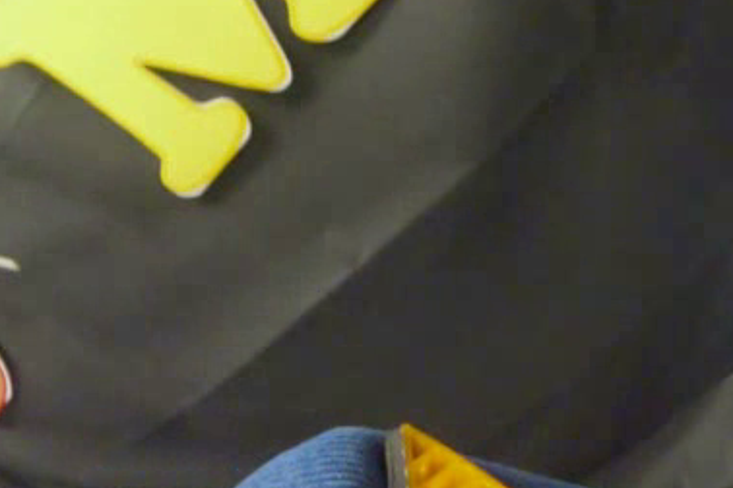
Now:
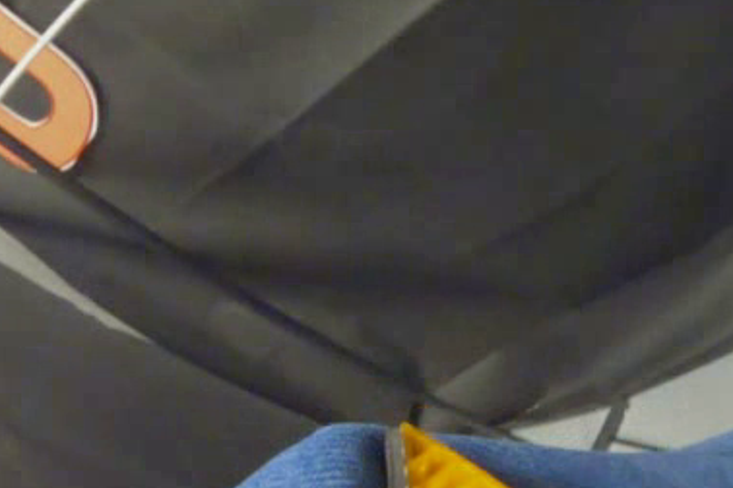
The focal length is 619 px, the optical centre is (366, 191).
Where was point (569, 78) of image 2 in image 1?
[479, 335]
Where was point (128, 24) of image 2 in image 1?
[27, 301]
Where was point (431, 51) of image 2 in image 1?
[332, 326]
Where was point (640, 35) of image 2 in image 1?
[551, 284]
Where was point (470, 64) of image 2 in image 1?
[374, 335]
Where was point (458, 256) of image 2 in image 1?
out of view
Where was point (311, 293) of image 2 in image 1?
out of view
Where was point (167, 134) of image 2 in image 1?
[79, 402]
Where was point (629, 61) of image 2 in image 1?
[541, 309]
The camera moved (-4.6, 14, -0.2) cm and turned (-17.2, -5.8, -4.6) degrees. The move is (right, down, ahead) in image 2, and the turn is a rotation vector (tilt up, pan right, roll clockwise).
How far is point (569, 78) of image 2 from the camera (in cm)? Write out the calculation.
Same point in image 1: (479, 335)
Lens distortion: too large to triangulate
Depth ≈ 67.6 cm
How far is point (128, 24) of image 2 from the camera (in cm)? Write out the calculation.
Same point in image 1: (27, 301)
Lens distortion: too large to triangulate
Depth ≈ 66.4 cm
